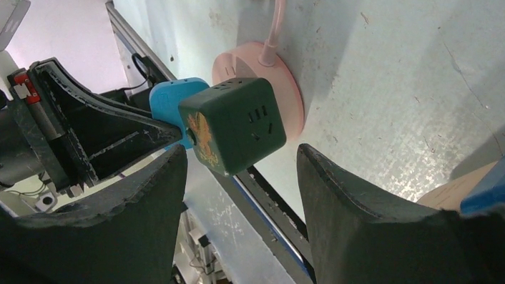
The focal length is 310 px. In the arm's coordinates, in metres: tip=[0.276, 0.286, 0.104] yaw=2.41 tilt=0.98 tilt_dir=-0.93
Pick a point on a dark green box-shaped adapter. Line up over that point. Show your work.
Dark green box-shaped adapter: pixel (229, 114)
Going straight down, the gripper lands at: (370, 82)
Gap right in the image: about -0.050 m
Gap up in the image: about -0.026 m
Image right, in the arm's axes = (cos(yaw), sin(yaw)) = (cos(2.41), sin(2.41)) = (-0.744, 0.668)
Image up, in the arm's axes = (-sin(yaw), cos(yaw)) = (-0.668, -0.744)
Move = gap right * image right + gap up * image up = -0.050 * (-0.744, 0.668) + (-0.026) * (-0.668, -0.744) = (0.055, -0.014) m
New position = tip + move = (0.276, 0.286) + (0.055, -0.014) = (0.331, 0.272) m
Length of the move = sqrt(0.055^2 + (-0.014)^2) = 0.057 m
Lined up before the move (within 0.02 m)? 0.057 >= 0.02, so no
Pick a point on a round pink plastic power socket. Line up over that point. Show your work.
Round pink plastic power socket: pixel (236, 62)
Going straight down, the gripper lands at: (370, 82)
Gap right in the image: about -0.102 m
Gap up in the image: about -0.027 m (measured parallel to the ground, though from here the point appears above the landing spot)
Image right, in the arm's axes = (cos(yaw), sin(yaw)) = (cos(2.41), sin(2.41)) = (-0.744, 0.668)
Image up, in the arm's axes = (-sin(yaw), cos(yaw)) = (-0.668, -0.744)
Move = gap right * image right + gap up * image up = -0.102 * (-0.744, 0.668) + (-0.027) * (-0.668, -0.744) = (0.094, -0.048) m
New position = tip + move = (0.276, 0.286) + (0.094, -0.048) = (0.370, 0.238) m
Length of the move = sqrt(0.094^2 + (-0.048)^2) = 0.106 m
Lined up before the move (within 0.02 m)? 0.106 >= 0.02, so no
